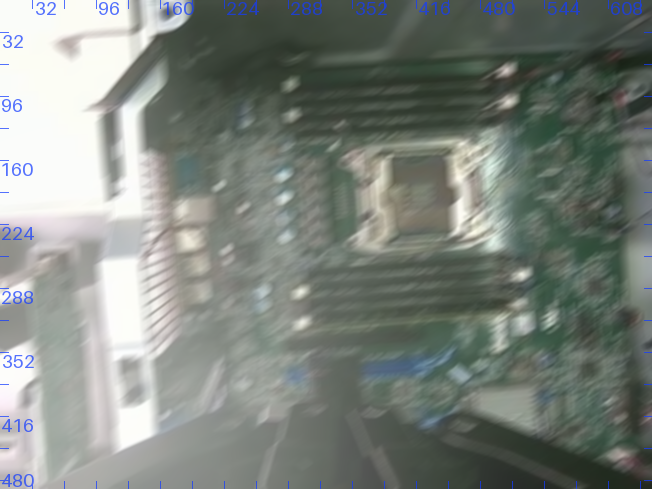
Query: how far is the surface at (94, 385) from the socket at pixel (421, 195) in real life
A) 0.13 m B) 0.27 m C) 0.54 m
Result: B
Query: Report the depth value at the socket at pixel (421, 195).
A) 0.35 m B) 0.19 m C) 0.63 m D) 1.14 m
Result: A
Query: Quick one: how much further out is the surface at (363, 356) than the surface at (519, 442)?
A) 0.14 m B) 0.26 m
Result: B
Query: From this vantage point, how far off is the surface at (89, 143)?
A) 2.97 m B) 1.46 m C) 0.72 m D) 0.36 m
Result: D
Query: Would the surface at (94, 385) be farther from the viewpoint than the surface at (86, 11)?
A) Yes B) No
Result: A
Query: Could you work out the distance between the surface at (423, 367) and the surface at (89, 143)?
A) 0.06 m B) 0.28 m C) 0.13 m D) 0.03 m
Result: B
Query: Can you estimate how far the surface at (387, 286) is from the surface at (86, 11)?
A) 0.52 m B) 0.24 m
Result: B
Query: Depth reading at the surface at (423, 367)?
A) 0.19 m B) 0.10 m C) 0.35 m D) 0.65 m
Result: C
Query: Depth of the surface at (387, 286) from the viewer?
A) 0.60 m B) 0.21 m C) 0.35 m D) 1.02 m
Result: C
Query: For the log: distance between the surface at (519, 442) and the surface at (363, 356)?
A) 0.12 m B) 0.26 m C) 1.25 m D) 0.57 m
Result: B
